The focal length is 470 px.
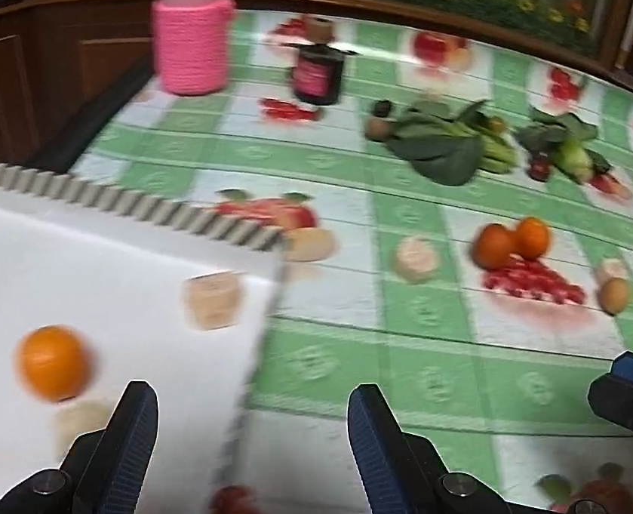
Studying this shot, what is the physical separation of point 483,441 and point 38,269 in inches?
10.43

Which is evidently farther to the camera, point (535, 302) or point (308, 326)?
point (535, 302)

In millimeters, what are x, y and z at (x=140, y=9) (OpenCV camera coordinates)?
(-461, -699, 1096)

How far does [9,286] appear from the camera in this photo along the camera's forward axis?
0.222 meters

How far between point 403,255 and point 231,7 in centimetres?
31.7

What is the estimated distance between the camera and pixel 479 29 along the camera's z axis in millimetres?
1165

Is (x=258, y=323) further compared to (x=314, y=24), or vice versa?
(x=314, y=24)

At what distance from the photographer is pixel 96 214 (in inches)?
10.22

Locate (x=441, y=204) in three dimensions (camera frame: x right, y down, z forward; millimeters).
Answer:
(103, -43, 371)

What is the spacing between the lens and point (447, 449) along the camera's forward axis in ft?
0.686

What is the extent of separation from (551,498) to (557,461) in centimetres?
2.4

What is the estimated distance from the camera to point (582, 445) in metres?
0.218

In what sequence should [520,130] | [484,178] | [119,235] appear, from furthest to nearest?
1. [520,130]
2. [484,178]
3. [119,235]

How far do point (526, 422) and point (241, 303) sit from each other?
17.2 cm

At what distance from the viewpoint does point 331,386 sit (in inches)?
8.97

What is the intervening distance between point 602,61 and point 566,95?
993mm

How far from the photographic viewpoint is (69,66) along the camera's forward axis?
3.884 feet

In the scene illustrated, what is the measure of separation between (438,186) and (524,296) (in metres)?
0.129

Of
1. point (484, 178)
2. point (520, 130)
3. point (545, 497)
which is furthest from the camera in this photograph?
point (520, 130)

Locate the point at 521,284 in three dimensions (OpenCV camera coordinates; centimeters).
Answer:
(14.9, 1.8, 31.3)

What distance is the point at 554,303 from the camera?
0.996 ft

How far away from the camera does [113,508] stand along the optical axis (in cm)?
7.1
